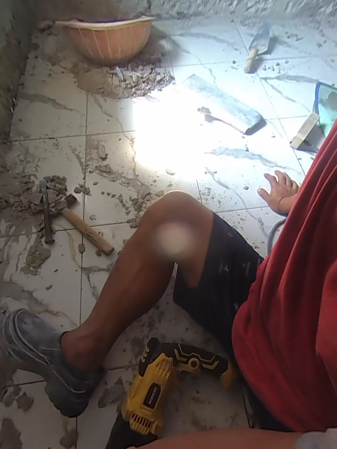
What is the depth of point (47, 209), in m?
0.659
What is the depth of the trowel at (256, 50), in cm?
97.8
